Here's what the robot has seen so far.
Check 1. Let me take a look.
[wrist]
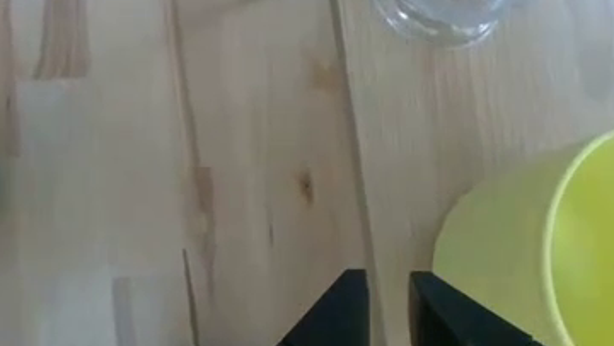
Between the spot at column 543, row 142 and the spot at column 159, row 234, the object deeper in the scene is the spot at column 159, row 234.
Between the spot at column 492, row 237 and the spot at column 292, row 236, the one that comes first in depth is the spot at column 492, row 237.
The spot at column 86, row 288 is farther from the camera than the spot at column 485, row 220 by 15.3 cm.
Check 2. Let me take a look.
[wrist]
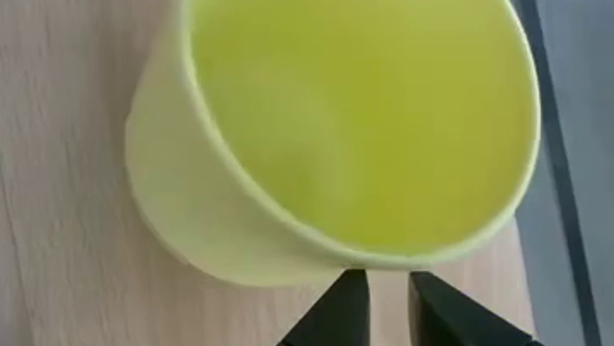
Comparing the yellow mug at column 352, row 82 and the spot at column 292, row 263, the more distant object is the yellow mug at column 352, row 82.
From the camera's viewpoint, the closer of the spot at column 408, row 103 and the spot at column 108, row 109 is the spot at column 408, row 103.
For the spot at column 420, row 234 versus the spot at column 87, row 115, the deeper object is the spot at column 87, row 115.
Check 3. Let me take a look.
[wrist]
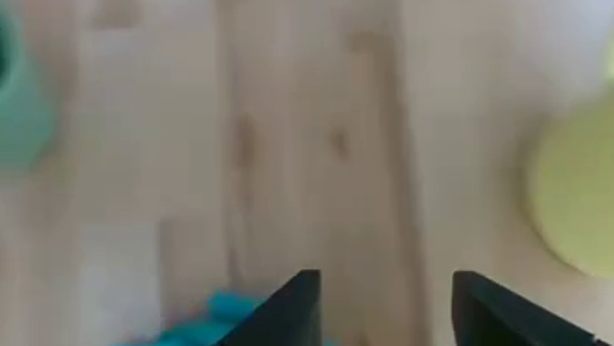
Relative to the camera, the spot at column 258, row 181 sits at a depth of 37.8 cm.
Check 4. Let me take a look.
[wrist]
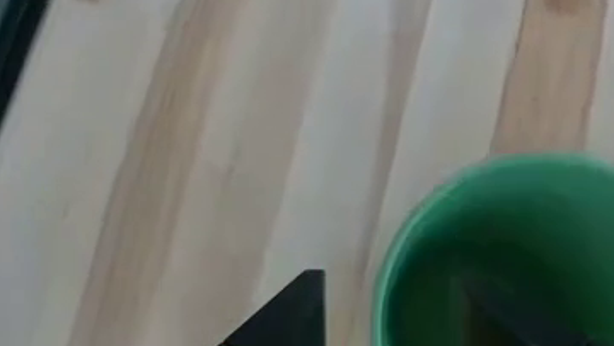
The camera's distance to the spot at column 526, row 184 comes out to 14.4 cm.
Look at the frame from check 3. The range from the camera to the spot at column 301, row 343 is 7.4 cm.
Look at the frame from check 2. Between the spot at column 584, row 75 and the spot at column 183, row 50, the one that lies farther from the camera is the spot at column 584, row 75.
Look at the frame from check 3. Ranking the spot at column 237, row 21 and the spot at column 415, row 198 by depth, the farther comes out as the spot at column 237, row 21.
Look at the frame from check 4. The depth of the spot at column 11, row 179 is 27.1 cm.
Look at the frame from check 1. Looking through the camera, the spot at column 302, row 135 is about 38.2 cm away.
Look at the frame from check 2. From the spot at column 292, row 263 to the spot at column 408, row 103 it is 6.3 cm.
